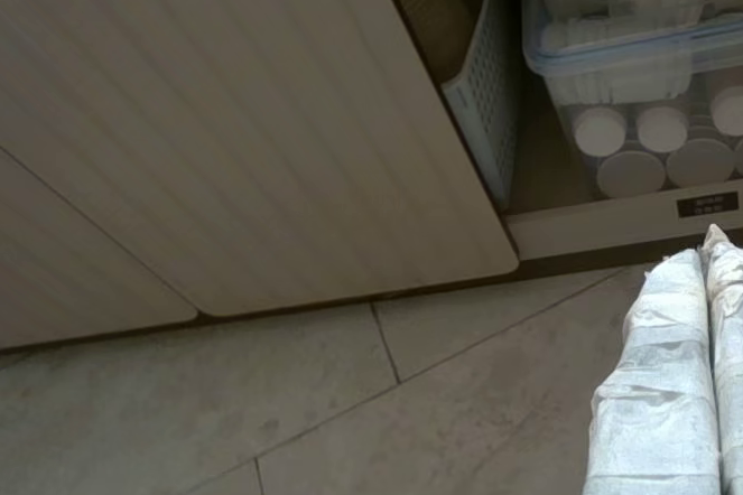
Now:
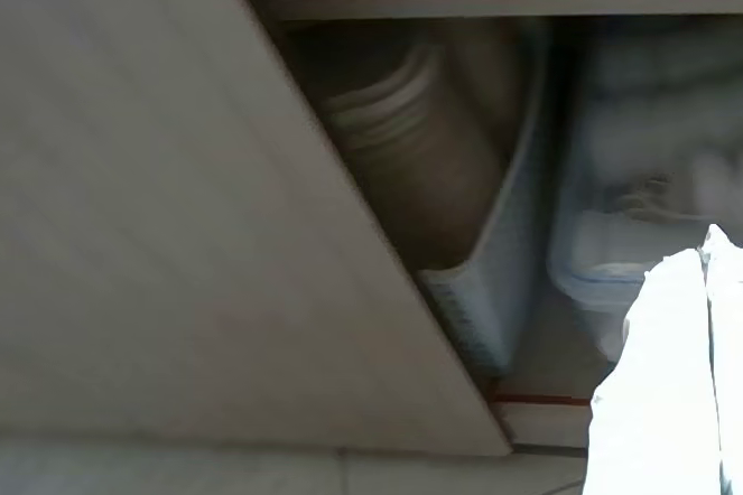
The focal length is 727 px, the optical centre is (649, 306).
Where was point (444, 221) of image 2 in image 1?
[436, 54]
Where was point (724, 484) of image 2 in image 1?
on the gripper
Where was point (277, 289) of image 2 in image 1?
[315, 82]
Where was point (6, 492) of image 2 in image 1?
[89, 393]
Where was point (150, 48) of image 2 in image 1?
out of view
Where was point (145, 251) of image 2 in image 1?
[211, 57]
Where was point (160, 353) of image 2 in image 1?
[220, 191]
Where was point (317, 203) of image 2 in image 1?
out of view
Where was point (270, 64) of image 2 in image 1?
out of view
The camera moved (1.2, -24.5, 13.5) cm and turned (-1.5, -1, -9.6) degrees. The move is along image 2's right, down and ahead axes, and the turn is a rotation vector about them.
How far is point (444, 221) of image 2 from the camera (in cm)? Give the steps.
Match in image 1: (436, 54)
Lens distortion: small
With the camera's turn undone = (436, 54) rotated by (1.5, 1, 9.6) degrees = (494, 2)
Parallax in y = 2 - 221 = -219 px
Pixels from centre = 2 - 306 = -304 px
Depth = (focal length * move down - pixels from centre * move ahead) / parallax = (727 * (-24.5) - (-304) * 13.5) / (-219) = (-17811.5 - (-4104)) / (-219) = -13707.5 / (-219) = 62.6 cm
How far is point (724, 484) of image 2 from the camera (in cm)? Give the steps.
Match in image 1: it moves with the camera, so can't triangulate
Depth ~ 8.5 cm
